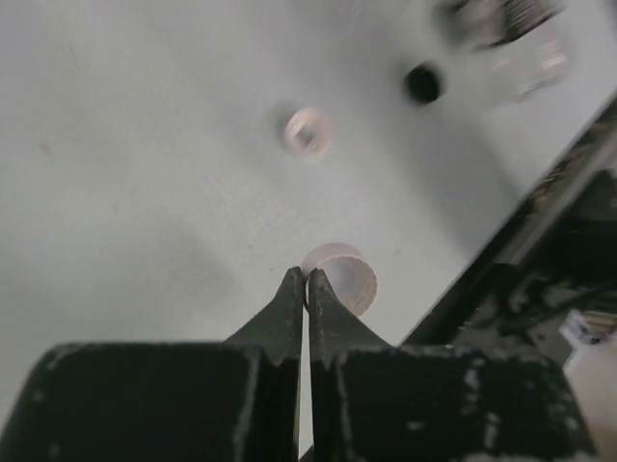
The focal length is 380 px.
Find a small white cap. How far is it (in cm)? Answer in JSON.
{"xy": [352, 276], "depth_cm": 14.8}
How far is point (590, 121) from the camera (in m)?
0.38
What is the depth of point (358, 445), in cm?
3.0
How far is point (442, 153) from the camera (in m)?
0.31
